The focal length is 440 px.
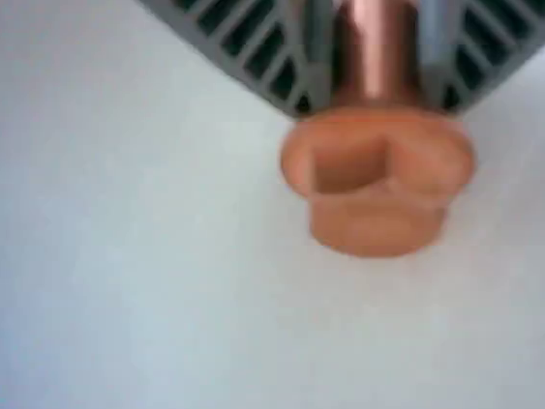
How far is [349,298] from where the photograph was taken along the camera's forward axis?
15.3cm

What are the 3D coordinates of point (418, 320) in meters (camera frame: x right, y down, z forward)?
(0.054, 0.043, 0.162)

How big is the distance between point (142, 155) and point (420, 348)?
12.3 cm

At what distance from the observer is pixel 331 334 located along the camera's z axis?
157mm

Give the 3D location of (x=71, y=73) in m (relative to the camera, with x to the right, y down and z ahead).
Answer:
(-0.053, -0.035, 0.115)

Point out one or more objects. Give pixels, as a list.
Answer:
- bolt (377, 181)

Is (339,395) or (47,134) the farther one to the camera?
(339,395)

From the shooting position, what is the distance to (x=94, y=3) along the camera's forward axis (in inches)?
4.36

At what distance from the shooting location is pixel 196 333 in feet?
0.482

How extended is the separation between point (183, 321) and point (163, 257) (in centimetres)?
2.4

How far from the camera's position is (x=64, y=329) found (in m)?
0.138

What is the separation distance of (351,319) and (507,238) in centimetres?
6.3

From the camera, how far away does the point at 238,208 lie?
0.444ft

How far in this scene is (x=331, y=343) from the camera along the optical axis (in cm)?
15.8

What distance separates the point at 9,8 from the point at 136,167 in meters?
0.050

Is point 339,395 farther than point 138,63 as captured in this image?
Yes

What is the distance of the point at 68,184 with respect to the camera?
124mm
